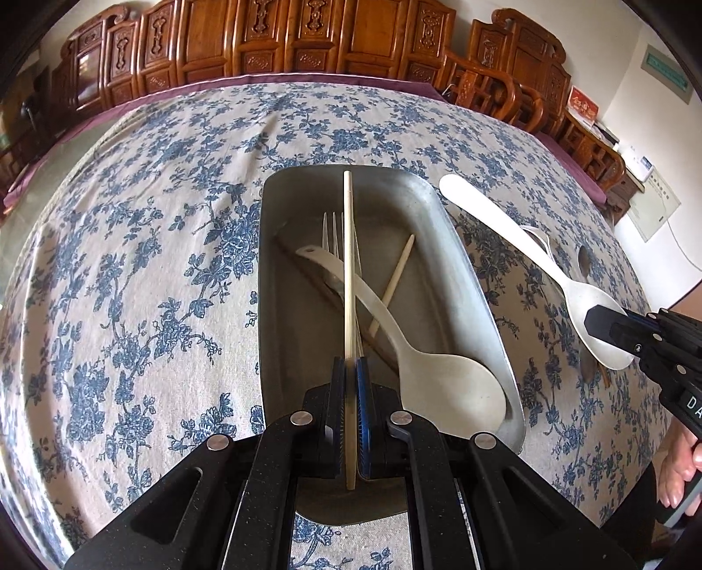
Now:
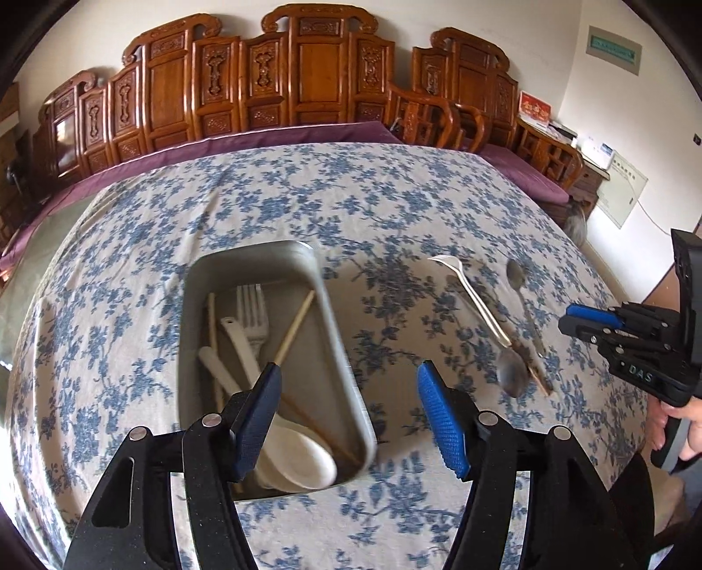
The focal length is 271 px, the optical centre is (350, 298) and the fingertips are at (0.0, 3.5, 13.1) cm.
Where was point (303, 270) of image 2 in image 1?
[405, 207]
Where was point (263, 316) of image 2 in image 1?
[358, 255]
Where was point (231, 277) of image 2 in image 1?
[313, 202]
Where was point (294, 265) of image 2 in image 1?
[395, 200]
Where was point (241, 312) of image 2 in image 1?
[328, 245]
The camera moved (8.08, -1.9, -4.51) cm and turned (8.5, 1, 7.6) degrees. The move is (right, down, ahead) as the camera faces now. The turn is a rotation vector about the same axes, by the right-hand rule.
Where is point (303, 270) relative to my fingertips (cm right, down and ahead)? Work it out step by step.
Same point in image 1: (405, 207)
Lens distortion: small
Without the rotation = (405, 207) rotated by (-8.5, -1, -7.6) degrees = (389, 244)
Disparity in x = 389 - 303 = 86 px
Pixels from centre = 389 - 350 = 39 px
Depth = (focal length × move right - pixels from centre × move ahead) / disparity = (271 × 8.08 - 39 × (-4.51)) / 86 = (2189.68 - (-175.89)) / 86 = 2365.57 / 86 = 27.5 cm
Right of the camera = (x - centre x) × depth / focal length = (303 - 350) × 27.5 / 271 = -4.8 cm
Down from the camera = (y - centre y) × depth / focal length = (270 - 298) × 27.5 / 271 = -2.8 cm
From the fingertips = (right, down, depth) - fingertips = (-4.8, -2.8, 27.5) - (0.0, 3.5, 13.1) = (-4.8, -6.3, 14.4) cm
Would the fingertips close on that exact spot? no
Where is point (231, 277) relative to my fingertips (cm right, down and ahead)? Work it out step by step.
Same point in image 1: (313, 202)
Lens distortion: too large to triangulate
Estimated depth ≈ 25.4 cm
Right of the camera ≈ -12.1 cm
Down from the camera ≈ -2.1 cm
From the fingertips = (right, down, depth) - fingertips = (-12.1, -2.1, 25.4) - (0.0, 3.5, 13.1) = (-12.1, -5.6, 12.3) cm
Would the fingertips close on that exact spot? no
